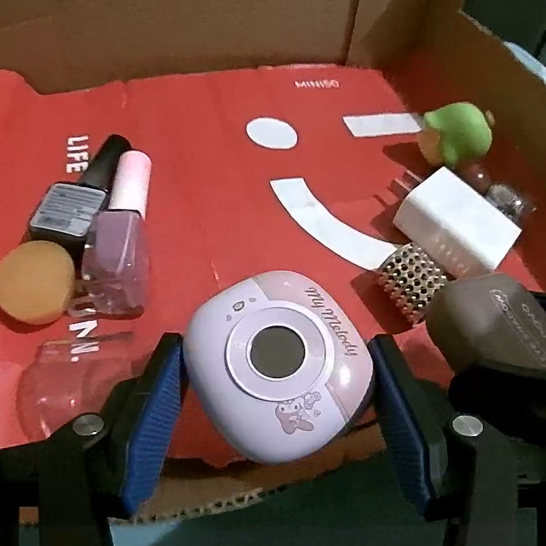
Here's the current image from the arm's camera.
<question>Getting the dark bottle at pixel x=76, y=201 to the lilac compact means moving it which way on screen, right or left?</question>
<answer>right</answer>
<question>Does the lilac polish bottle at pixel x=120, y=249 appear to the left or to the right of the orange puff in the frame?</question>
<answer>right</answer>
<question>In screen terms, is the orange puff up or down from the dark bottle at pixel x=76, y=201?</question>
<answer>down</answer>
